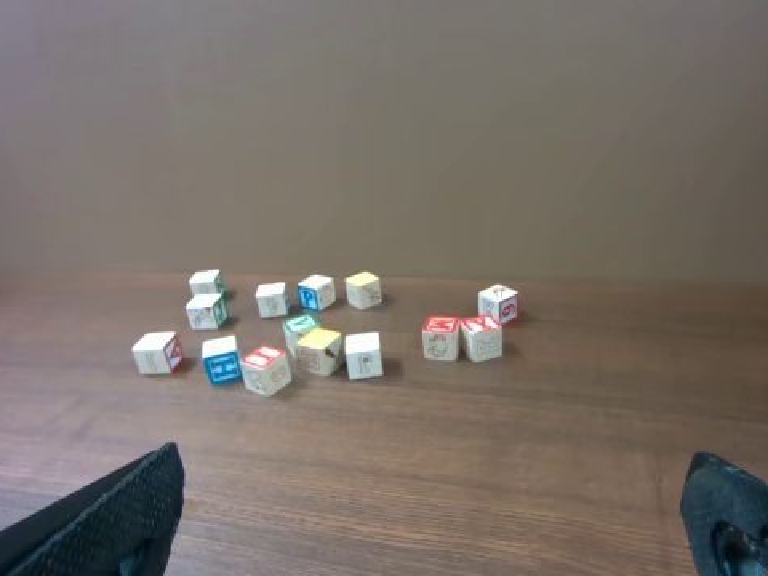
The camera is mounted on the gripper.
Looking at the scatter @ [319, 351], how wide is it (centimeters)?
About 3.8 centimeters
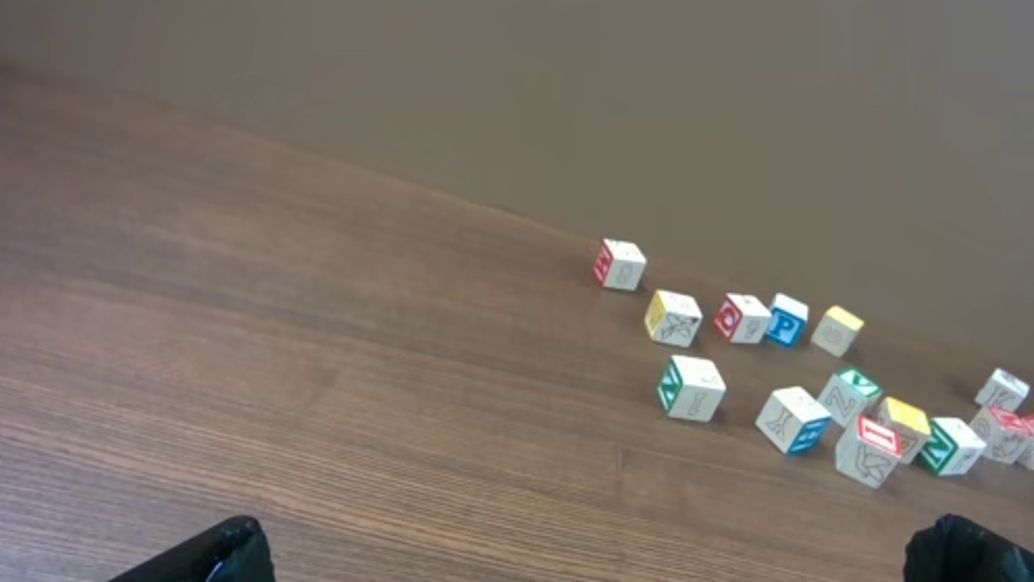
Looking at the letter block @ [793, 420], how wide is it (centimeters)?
About 4.6 centimeters
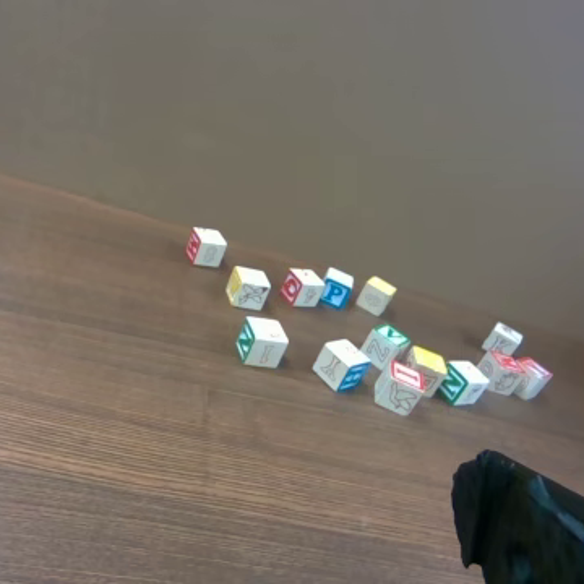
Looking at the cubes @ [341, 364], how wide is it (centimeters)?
About 4.4 centimeters
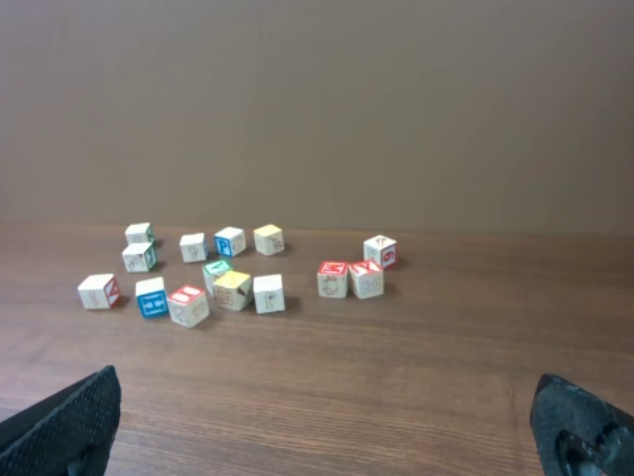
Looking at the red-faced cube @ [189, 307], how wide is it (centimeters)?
About 4.0 centimeters
